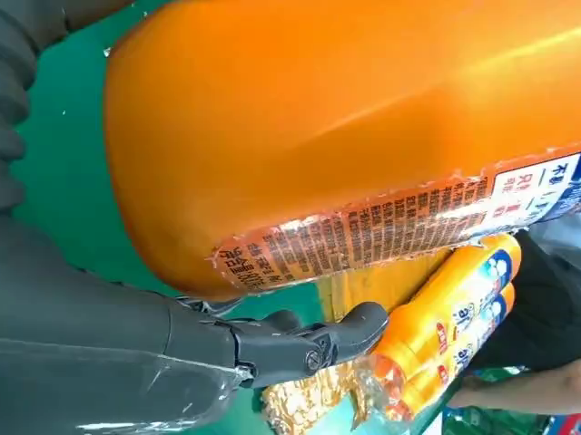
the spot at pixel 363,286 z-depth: 0.438 m
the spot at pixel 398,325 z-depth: 0.453 m
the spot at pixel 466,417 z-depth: 2.290 m
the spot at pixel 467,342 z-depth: 0.522 m
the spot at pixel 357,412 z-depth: 0.526 m
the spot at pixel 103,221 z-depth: 0.234 m
